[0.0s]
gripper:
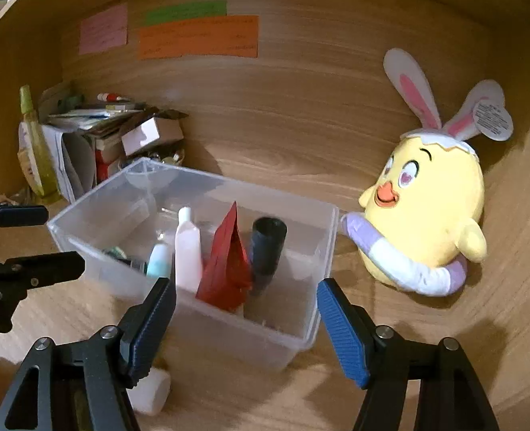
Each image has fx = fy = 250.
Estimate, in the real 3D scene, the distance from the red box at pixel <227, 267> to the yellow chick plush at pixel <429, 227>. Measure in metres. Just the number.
0.182
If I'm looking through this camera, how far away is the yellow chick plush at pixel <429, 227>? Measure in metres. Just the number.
0.189
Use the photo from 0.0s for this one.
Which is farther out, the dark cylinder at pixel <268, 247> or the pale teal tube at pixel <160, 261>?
pale teal tube
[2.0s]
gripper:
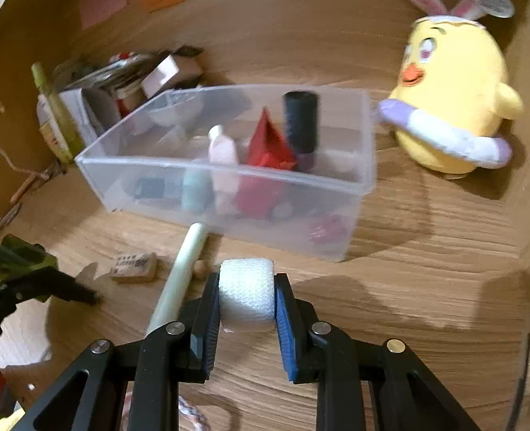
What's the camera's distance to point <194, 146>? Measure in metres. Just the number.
0.315
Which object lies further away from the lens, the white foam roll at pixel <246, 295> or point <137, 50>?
point <137, 50>
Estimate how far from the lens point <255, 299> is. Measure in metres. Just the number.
0.104
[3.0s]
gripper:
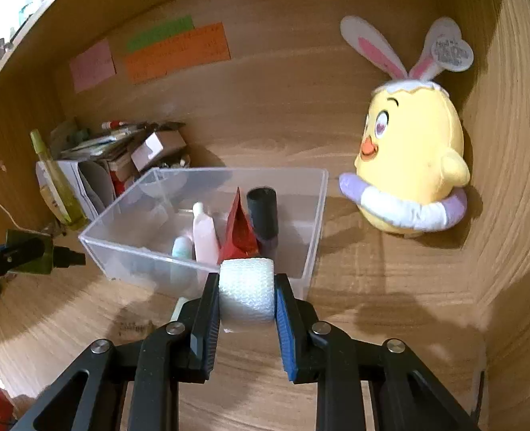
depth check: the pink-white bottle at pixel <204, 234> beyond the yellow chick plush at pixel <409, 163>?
Yep.
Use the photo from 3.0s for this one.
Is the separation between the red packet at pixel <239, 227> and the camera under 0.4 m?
Yep.
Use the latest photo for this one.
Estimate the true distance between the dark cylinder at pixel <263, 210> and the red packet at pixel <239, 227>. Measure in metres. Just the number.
0.042
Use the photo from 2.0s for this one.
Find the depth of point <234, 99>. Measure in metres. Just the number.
0.268
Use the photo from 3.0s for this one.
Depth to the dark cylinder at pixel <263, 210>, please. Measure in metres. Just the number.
0.211
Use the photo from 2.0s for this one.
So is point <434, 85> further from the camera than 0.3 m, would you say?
Nope.
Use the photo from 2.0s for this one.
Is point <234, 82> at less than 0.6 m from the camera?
Yep.
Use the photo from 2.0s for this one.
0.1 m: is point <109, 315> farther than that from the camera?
Yep.
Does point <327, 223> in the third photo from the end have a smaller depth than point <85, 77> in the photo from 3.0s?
Yep.
